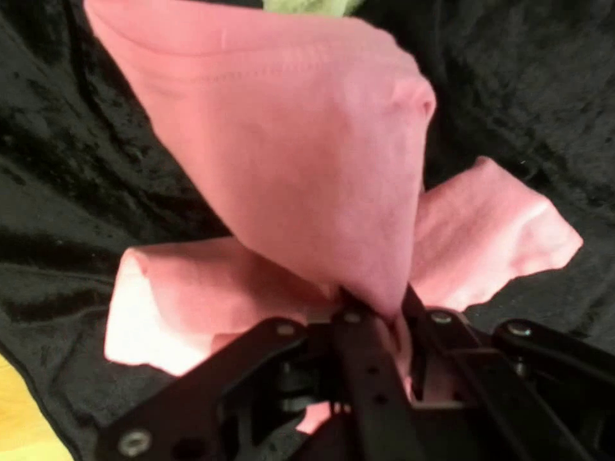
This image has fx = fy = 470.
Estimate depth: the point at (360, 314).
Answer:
13.2 centimetres
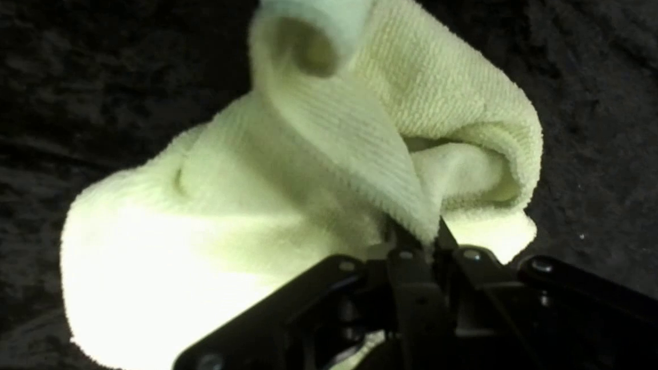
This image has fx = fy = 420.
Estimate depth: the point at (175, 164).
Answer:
15.4 centimetres
